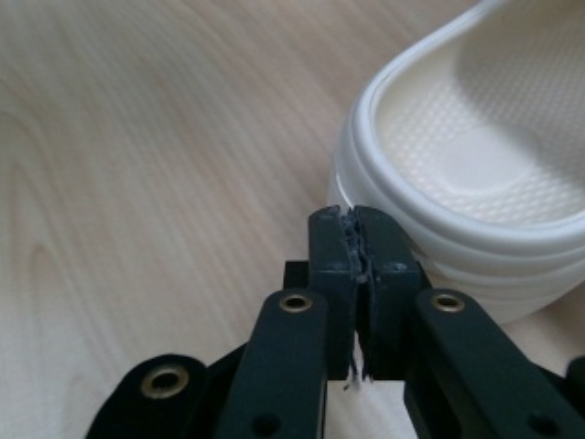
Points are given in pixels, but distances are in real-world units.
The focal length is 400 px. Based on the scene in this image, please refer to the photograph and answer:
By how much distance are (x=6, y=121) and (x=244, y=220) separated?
0.14 m

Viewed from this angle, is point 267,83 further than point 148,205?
Yes

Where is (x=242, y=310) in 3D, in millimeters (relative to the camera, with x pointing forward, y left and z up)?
(148, 18, -33)

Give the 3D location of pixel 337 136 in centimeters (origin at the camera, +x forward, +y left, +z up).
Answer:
(18.6, -2.1, 3.9)

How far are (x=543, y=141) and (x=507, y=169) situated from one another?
2.3cm

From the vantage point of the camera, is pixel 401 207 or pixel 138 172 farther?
pixel 138 172

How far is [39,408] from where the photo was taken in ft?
0.45

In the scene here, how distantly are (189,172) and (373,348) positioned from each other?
0.424ft

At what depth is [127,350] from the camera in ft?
0.47

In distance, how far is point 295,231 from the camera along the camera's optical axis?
0.16 meters

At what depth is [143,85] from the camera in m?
0.21

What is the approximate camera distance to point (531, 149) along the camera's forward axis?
0.17 m

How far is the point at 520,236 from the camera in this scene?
0.08 meters

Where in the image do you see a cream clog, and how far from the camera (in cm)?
(514, 172), 16.1 cm

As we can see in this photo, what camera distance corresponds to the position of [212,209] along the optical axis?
170mm

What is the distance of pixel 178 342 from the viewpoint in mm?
144

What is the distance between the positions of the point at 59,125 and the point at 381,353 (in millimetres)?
195

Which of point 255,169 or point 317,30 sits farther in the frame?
point 317,30
